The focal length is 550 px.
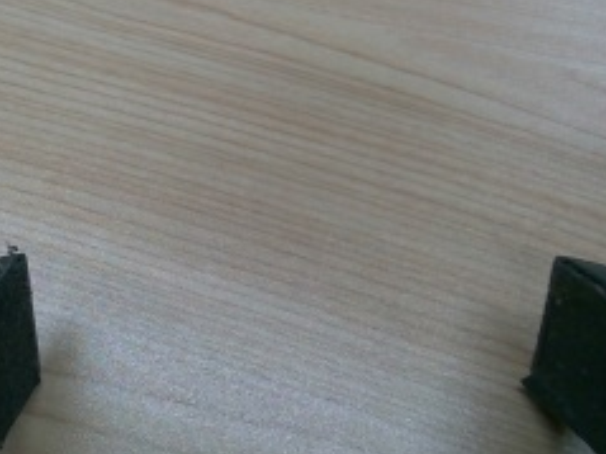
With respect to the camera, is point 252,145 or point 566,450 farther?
point 252,145

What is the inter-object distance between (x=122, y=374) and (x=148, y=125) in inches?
2.20

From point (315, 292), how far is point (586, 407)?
0.047 m

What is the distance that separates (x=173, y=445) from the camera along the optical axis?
89 mm

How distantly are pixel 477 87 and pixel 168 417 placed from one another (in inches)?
3.99

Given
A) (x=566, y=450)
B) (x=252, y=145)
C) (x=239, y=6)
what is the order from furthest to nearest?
(x=239, y=6), (x=252, y=145), (x=566, y=450)

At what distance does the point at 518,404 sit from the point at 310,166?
60 millimetres

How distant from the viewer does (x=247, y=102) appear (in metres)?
0.127

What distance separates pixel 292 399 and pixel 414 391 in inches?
0.84

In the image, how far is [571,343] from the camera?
0.269ft

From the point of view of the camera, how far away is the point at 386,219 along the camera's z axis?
0.116 m

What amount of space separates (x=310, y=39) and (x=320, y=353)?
7.9cm

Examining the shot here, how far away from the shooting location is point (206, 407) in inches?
3.66

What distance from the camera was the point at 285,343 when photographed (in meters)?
0.100

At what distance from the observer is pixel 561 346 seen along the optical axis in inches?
3.30

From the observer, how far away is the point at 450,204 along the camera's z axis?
0.119 meters

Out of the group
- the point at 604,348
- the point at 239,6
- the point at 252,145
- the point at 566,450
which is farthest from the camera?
the point at 239,6

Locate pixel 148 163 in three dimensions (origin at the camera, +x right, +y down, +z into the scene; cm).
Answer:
(-3.3, -1.4, 11.6)

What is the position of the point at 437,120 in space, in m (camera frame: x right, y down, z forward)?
(0.030, -0.024, 0.130)

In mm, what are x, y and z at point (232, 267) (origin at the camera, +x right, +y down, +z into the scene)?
(-14, 8, 106)

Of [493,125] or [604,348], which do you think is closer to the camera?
[604,348]

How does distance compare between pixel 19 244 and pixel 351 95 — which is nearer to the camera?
pixel 19 244

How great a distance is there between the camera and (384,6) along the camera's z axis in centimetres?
14.7
